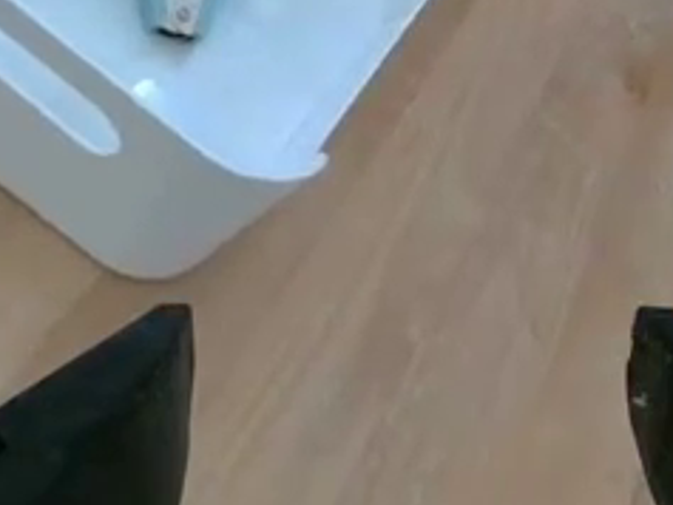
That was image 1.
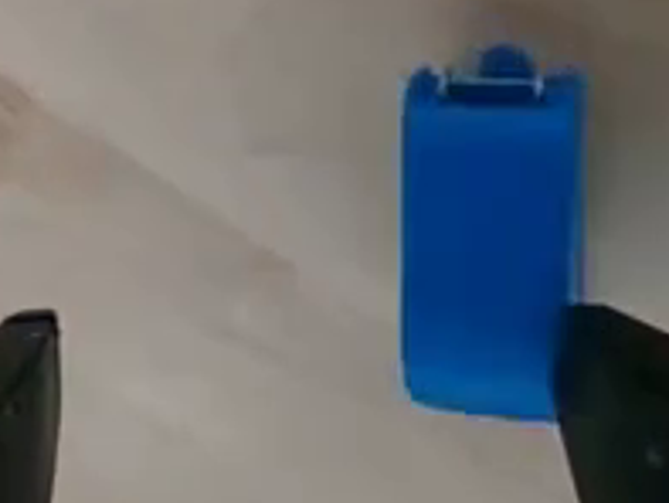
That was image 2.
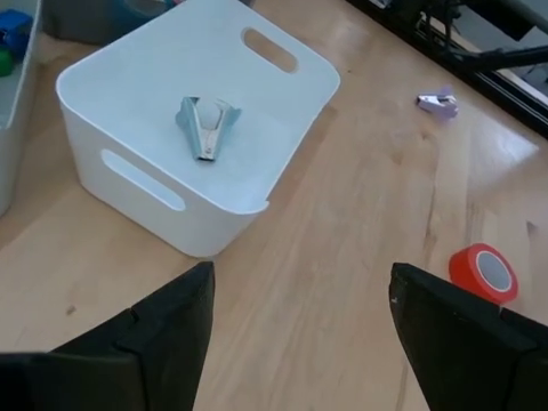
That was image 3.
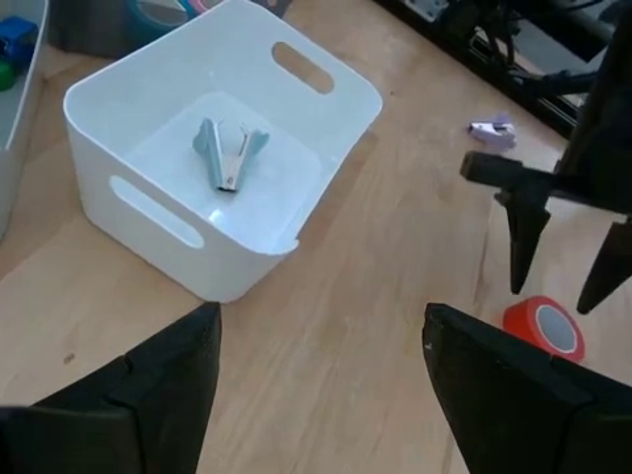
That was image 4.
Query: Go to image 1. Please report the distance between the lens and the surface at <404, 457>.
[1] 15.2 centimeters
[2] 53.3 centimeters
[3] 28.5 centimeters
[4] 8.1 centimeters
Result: 3
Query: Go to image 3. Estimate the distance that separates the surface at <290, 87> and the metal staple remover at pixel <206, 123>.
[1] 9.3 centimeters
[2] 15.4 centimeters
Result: 1
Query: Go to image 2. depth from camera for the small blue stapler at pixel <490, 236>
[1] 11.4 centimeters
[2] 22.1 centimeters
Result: 1
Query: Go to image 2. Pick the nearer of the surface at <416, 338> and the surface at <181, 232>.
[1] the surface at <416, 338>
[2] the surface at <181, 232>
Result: 1
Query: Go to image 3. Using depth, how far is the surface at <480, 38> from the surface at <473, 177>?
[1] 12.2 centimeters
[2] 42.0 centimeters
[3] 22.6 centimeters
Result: 2
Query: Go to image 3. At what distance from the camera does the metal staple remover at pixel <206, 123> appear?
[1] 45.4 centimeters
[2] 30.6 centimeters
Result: 2
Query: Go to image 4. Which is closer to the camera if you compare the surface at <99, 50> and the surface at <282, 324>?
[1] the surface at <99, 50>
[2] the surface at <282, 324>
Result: 2
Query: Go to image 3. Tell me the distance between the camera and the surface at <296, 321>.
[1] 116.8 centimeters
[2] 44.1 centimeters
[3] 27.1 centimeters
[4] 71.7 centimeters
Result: 3
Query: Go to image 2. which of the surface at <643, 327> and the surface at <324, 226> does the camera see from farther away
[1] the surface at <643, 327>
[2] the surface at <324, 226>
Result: 2
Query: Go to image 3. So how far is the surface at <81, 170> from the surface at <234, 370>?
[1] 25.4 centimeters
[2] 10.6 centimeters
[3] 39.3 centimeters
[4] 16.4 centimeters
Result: 4
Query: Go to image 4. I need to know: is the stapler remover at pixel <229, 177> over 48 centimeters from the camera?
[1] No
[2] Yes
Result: 1
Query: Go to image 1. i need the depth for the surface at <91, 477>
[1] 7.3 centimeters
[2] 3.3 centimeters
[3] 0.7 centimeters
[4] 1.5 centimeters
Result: 1
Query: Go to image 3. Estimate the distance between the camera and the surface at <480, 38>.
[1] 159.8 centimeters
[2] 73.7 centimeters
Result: 2
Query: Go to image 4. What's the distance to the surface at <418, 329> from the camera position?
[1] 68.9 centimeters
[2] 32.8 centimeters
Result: 2
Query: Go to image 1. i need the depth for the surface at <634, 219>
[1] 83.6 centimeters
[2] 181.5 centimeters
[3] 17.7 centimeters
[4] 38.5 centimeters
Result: 4
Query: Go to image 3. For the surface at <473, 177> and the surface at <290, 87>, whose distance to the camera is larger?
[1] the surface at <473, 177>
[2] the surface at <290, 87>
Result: 1
